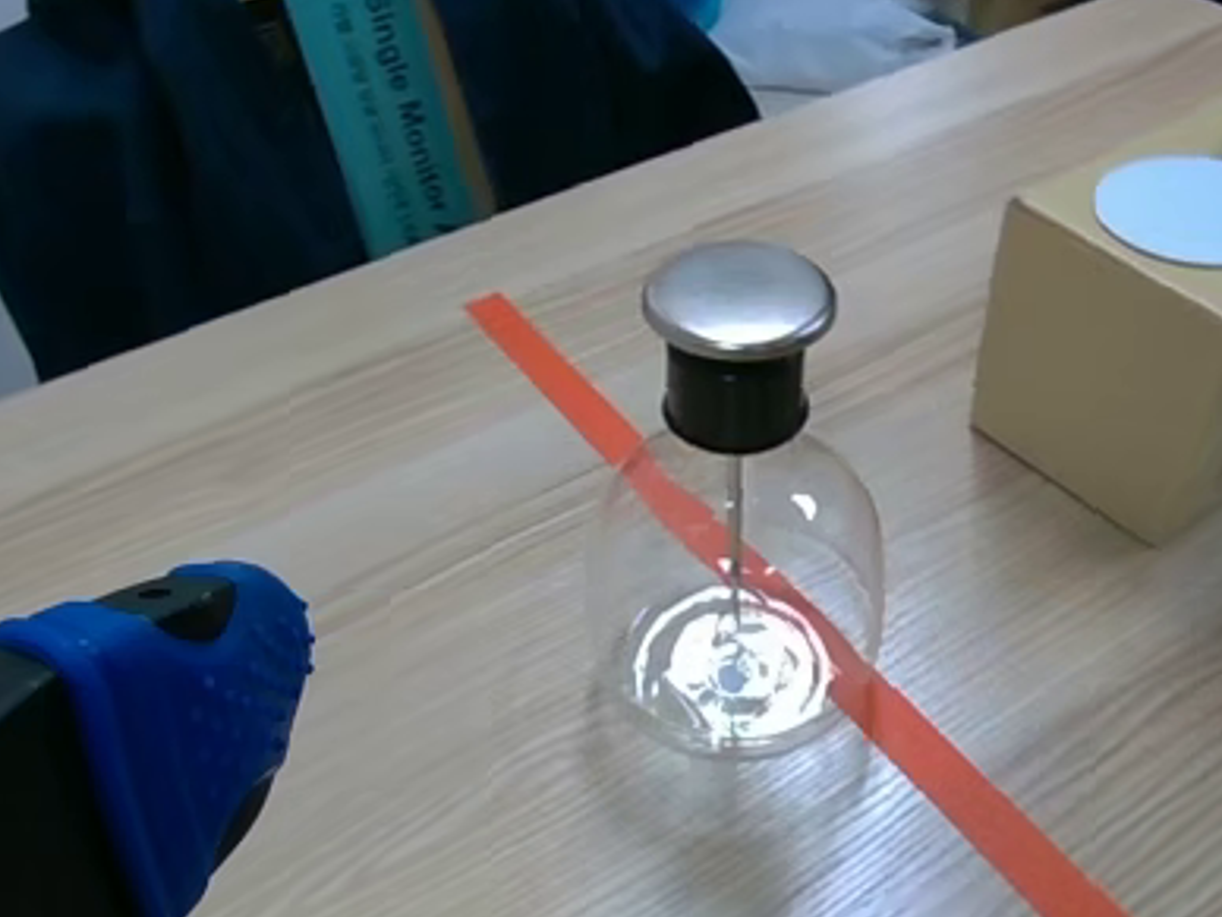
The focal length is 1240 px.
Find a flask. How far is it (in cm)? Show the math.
Position in the image: (725, 666)
Edges: (603, 499), (870, 499)
Apparent size = 870 - 603 = 267 px
Actual size: about 7.8 cm
Distance = focal length * actual size / apparent size = 1240 * 7.8 / 267 = 36.2 cm
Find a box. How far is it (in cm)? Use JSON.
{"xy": [1151, 382], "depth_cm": 41.9}
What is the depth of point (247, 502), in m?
0.49
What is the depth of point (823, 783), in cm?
38.9
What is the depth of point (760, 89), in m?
2.11
